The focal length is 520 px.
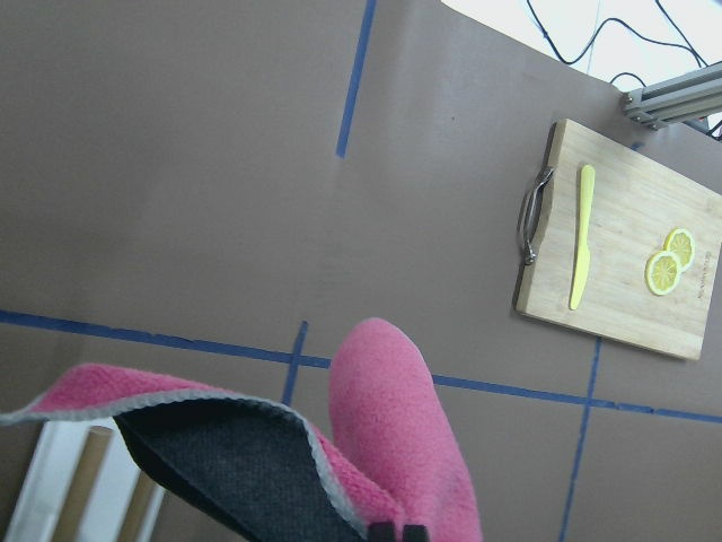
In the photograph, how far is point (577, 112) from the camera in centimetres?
64.7

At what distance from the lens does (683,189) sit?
27.97 inches

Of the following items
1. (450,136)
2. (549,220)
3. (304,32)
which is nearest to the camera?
(304,32)

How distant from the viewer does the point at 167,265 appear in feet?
1.508

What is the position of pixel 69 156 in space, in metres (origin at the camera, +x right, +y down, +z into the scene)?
(-0.238, -0.096, 0.426)

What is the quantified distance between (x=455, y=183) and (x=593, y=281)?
224 mm

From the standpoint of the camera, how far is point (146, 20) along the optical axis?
0.446 meters

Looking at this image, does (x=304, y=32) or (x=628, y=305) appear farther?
(x=628, y=305)

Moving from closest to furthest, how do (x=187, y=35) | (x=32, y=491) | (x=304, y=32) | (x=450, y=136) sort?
(x=32, y=491)
(x=187, y=35)
(x=304, y=32)
(x=450, y=136)

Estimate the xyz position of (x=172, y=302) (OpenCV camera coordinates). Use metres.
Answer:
(-0.167, 0.025, 0.462)

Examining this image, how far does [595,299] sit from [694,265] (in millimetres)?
192

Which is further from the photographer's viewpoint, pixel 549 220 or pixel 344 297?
pixel 549 220

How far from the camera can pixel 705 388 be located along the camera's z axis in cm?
76.7

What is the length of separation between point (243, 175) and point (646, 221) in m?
0.519

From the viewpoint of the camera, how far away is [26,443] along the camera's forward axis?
16.51 inches

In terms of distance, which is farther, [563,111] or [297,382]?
[563,111]

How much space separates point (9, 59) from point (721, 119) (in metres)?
0.902

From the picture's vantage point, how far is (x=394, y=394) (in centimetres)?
23.3

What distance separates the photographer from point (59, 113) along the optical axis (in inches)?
16.63

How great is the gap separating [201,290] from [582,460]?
0.521 metres

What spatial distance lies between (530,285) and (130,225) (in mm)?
428

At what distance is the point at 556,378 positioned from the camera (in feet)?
2.124

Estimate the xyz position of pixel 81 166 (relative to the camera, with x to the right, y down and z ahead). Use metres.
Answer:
(-0.230, -0.088, 0.430)
